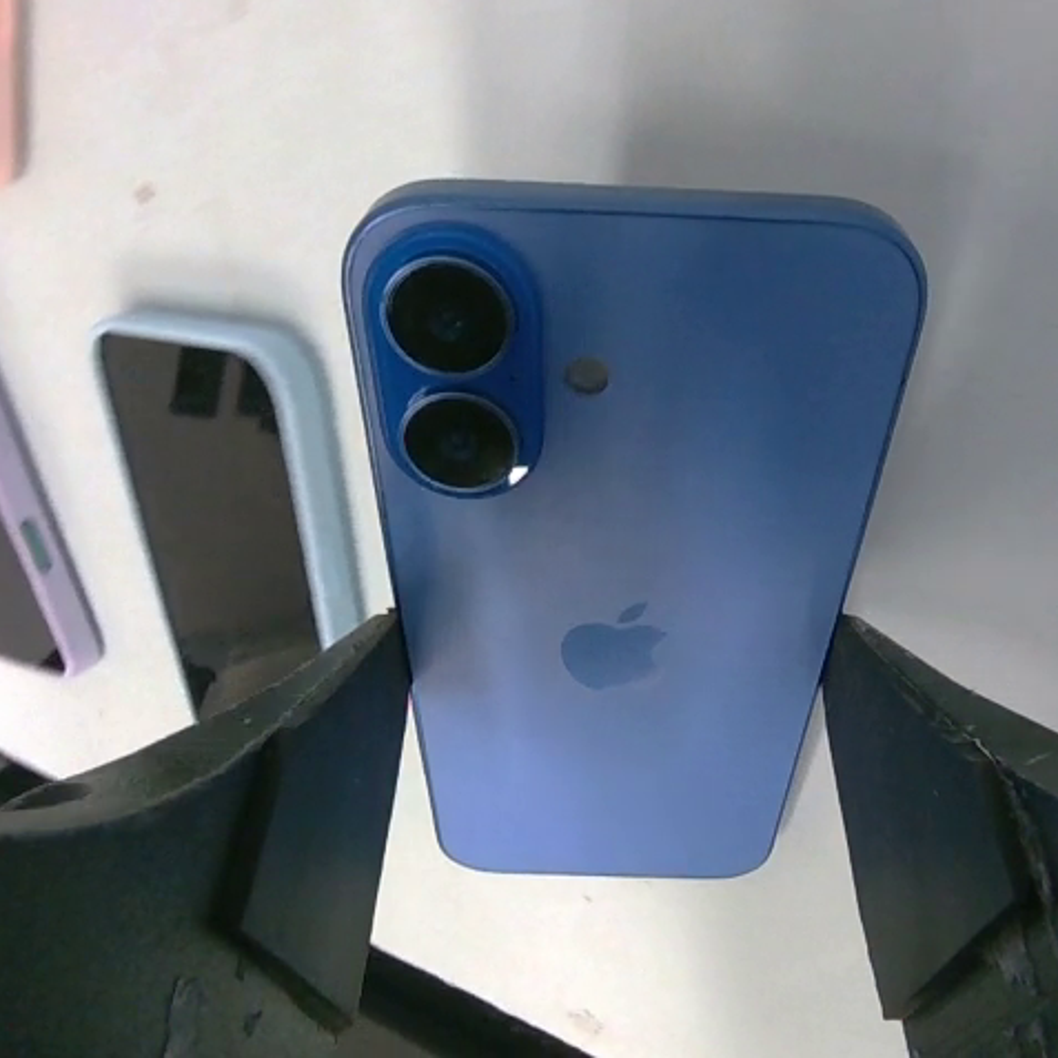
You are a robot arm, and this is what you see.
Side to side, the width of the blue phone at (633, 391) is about 2.8 inches.
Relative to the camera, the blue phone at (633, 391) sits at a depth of 4.5 inches.
